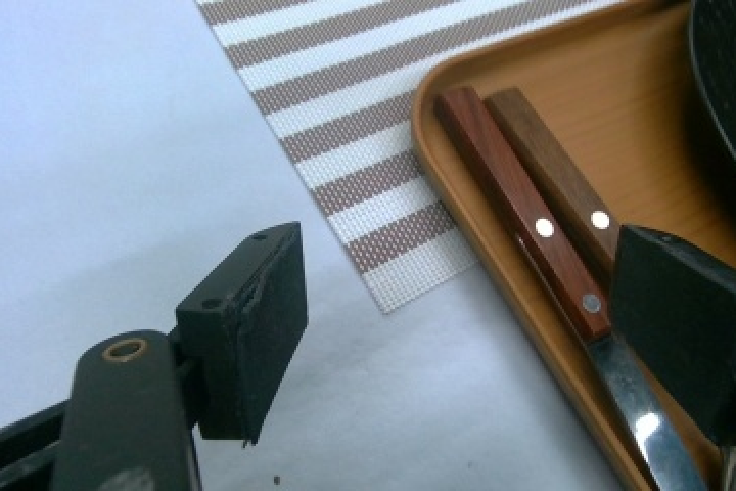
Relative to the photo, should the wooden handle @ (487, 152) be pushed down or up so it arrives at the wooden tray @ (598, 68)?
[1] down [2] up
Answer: [2]
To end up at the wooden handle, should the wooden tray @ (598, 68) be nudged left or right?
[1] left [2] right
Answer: [1]
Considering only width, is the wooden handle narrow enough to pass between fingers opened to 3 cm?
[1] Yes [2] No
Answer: [1]
